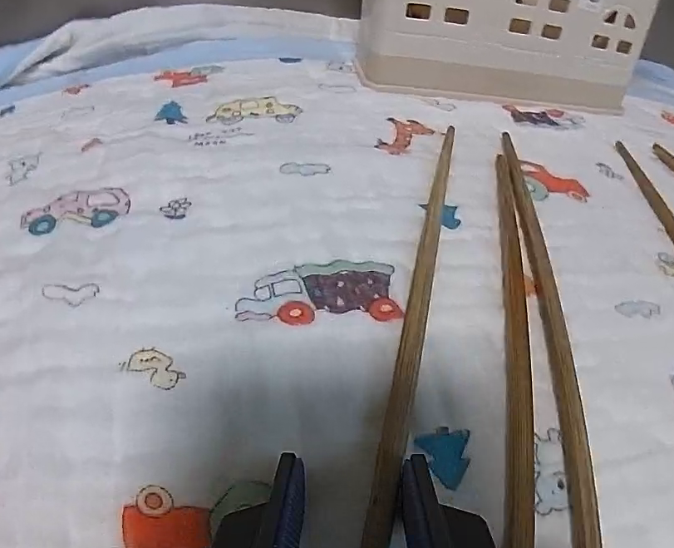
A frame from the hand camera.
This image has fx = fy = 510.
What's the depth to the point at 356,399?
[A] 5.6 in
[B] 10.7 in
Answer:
[A] 5.6 in
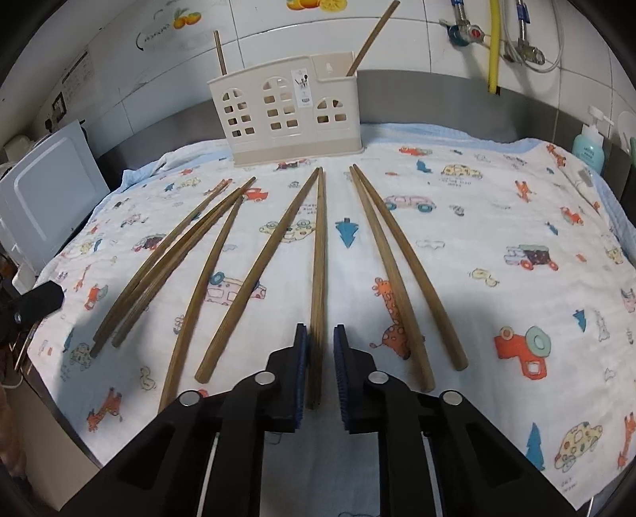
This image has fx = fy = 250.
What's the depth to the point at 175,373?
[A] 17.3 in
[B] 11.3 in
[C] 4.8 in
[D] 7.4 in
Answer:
[C] 4.8 in
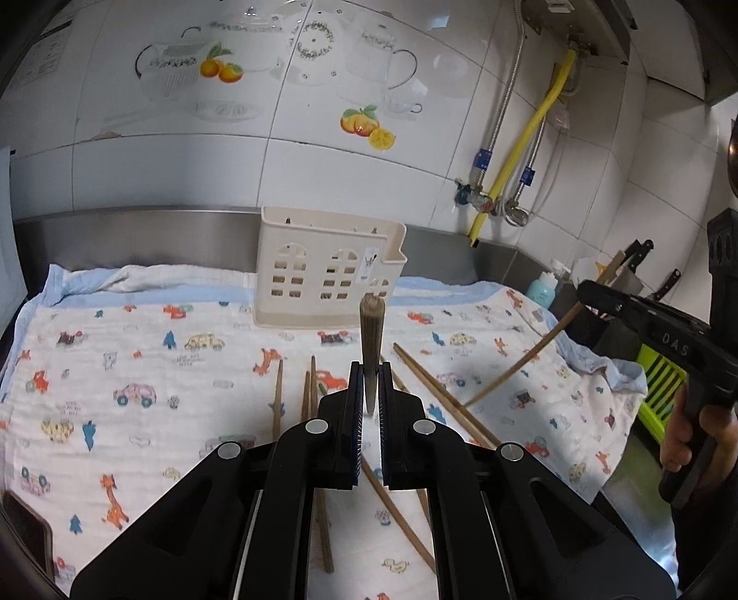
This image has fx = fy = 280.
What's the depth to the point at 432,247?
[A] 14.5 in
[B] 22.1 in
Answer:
[B] 22.1 in
